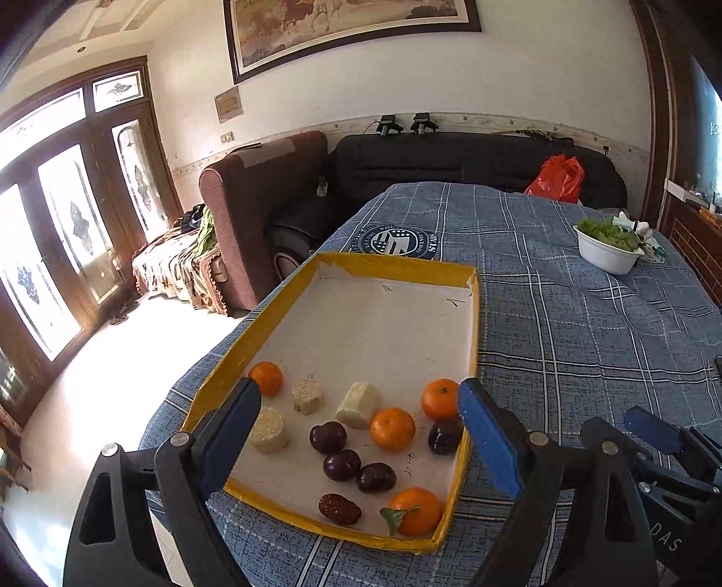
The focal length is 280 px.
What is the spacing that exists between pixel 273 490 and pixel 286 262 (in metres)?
1.40

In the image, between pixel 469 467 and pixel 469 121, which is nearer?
pixel 469 467

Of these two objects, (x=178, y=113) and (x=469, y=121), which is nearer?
(x=469, y=121)

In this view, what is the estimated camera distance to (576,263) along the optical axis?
35.3 centimetres

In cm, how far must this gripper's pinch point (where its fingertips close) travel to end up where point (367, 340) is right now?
18.1

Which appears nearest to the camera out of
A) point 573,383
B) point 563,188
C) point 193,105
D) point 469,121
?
point 573,383

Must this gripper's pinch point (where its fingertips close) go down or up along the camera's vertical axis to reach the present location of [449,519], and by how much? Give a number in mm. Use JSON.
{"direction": "down", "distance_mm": 97}

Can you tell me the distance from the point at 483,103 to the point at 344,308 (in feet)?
5.64

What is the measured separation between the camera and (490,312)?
12.75 inches

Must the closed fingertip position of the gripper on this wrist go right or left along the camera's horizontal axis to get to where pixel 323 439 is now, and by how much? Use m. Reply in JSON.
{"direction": "left", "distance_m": 0.029}

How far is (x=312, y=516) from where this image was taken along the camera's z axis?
161mm

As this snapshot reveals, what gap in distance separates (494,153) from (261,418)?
163.0cm

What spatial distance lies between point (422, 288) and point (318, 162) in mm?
1650

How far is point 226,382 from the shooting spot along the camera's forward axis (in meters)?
0.25

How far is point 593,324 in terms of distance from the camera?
27.4 cm

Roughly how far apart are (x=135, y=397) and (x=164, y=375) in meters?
0.26

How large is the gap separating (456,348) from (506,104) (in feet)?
5.75

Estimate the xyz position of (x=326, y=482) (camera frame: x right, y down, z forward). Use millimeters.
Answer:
(-27, 143, 188)

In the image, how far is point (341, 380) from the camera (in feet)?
0.89

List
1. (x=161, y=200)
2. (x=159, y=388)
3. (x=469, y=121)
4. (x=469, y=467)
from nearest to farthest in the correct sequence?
(x=469, y=467)
(x=159, y=388)
(x=469, y=121)
(x=161, y=200)

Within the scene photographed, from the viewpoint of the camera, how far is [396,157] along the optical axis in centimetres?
144.9

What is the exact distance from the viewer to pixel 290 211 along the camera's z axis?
4.740ft

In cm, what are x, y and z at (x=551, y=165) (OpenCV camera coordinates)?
(85.3, -61.4, 90.5)

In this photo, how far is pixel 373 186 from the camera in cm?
155.8

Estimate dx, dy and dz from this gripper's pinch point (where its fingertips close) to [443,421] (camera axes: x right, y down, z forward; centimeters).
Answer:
(6.6, 5.8, 6.9)

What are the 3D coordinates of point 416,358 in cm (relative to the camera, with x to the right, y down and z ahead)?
(5.9, 5.7, 28.3)

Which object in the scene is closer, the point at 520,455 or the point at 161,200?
the point at 520,455
